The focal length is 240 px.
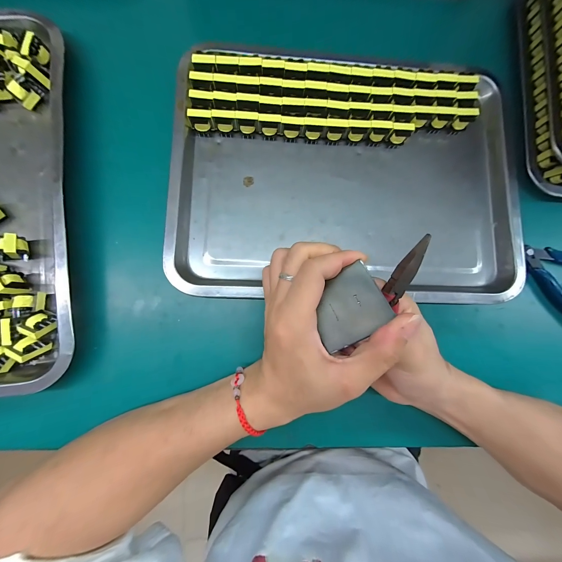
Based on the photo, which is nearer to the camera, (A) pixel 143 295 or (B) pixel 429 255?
(A) pixel 143 295

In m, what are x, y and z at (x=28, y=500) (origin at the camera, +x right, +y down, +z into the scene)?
(-0.175, 0.152, 0.164)

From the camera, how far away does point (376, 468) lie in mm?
327

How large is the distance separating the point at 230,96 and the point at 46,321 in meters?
0.29

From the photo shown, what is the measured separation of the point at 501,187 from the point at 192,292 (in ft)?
1.18

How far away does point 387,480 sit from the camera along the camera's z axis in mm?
306

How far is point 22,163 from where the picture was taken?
25.4cm

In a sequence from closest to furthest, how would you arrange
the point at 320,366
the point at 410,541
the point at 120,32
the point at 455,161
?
the point at 320,366
the point at 410,541
the point at 455,161
the point at 120,32

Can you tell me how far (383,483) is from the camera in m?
0.30

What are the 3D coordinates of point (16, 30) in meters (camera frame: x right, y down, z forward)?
(-0.277, -0.262, 0.247)

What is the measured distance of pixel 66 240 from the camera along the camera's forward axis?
225 millimetres

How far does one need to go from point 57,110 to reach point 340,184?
0.30 m

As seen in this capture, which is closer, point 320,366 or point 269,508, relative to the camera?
point 320,366

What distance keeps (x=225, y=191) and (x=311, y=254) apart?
0.488ft

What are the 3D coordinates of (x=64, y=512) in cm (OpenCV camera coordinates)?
(-14.7, 15.7, 16.1)

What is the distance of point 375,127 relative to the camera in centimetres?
25.9

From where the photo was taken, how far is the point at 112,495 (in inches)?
6.56

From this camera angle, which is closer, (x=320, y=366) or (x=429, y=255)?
(x=320, y=366)

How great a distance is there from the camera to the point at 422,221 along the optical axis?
0.28m

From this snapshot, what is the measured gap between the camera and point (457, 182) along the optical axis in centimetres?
27.9

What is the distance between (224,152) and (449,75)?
0.27 m

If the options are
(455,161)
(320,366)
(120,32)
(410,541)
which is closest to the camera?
(320,366)

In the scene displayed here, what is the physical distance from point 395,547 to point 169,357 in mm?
293
